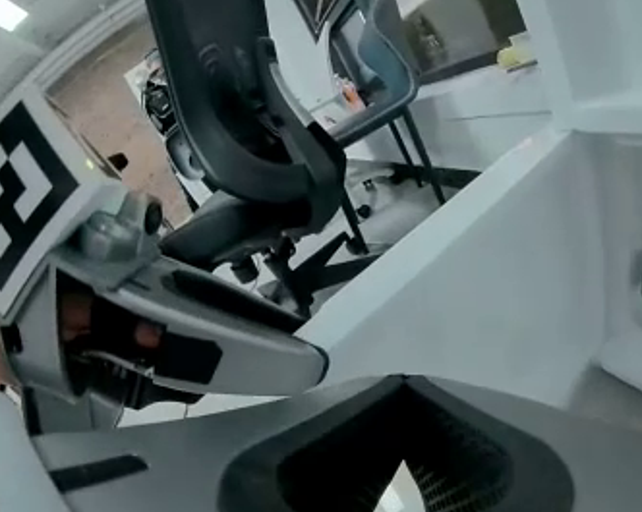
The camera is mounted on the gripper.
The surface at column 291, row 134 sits 56.6 cm from the camera.
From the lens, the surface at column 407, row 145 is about 121.7 cm away.
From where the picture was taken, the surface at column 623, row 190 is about 18.6 cm away.
